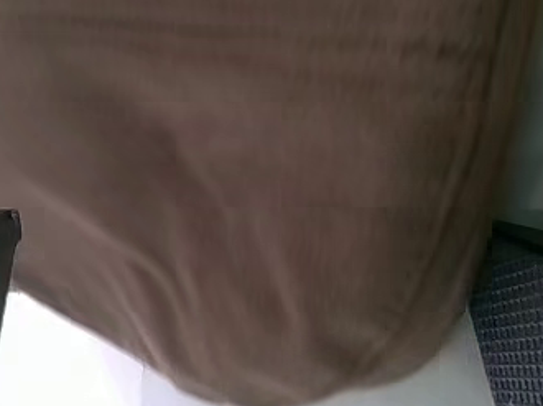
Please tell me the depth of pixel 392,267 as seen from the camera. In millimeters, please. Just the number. 92
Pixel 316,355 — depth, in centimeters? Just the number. 10.7
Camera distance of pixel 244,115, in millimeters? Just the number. 94
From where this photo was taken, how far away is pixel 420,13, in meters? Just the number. 0.075
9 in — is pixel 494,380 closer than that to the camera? Yes.
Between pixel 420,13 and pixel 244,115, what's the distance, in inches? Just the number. 1.1
